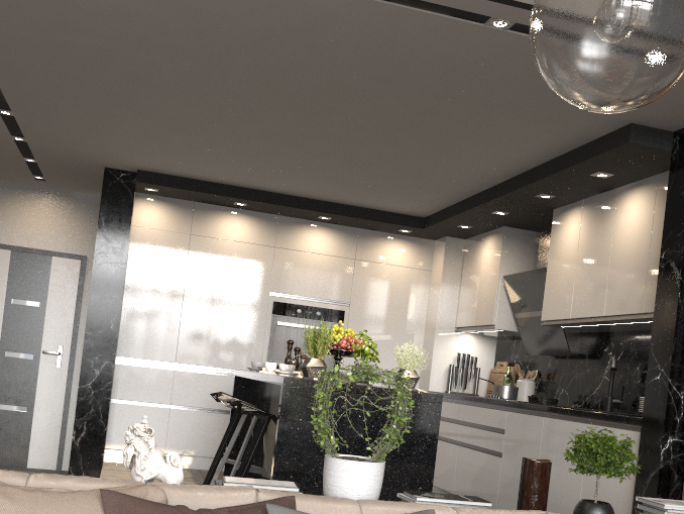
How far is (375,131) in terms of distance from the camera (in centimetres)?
535

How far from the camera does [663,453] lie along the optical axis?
4.24m

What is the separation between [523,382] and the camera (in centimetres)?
698

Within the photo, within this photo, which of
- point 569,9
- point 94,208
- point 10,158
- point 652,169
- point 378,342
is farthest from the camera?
point 94,208

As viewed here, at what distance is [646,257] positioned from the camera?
16.6 ft

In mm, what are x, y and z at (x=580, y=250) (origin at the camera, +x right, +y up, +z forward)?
(1581, 37, 5849)

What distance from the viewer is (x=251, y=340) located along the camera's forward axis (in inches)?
306

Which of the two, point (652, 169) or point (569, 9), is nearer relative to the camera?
point (569, 9)

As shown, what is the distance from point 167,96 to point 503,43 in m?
2.15

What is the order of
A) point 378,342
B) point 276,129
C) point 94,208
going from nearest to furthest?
point 276,129, point 378,342, point 94,208

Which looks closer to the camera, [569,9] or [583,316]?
[569,9]

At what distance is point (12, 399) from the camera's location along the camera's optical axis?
825 centimetres

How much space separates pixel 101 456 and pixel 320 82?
3952mm

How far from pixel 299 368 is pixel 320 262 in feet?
5.35

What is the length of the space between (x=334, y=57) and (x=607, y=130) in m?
1.57

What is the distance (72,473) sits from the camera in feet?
23.0

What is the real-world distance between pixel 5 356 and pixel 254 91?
4.69m

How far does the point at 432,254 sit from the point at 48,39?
14.8 ft

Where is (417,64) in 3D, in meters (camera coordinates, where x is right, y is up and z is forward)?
(0.35, 0.87, 4.18)

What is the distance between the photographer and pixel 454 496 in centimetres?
312

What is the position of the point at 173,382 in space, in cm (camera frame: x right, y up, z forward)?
(-146, -108, 758)

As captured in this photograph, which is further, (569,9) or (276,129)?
(276,129)

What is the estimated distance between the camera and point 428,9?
11.8 ft
